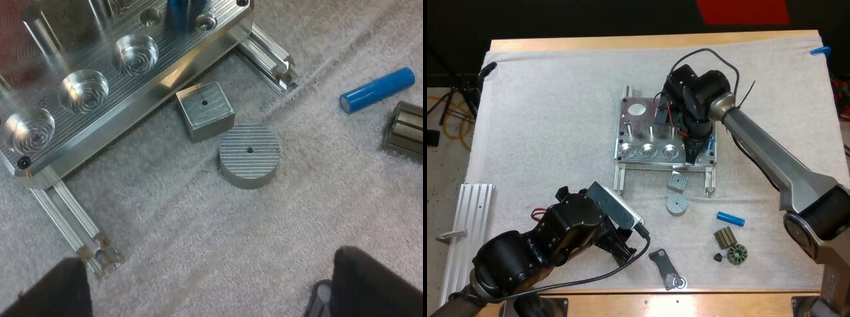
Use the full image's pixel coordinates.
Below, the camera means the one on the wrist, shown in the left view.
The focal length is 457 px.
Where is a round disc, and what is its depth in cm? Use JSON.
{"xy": [249, 154], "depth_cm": 37.2}
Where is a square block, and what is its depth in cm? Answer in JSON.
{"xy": [202, 110], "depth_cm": 39.0}
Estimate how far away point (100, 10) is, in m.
0.390
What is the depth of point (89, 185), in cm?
40.1
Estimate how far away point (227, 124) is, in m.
0.400
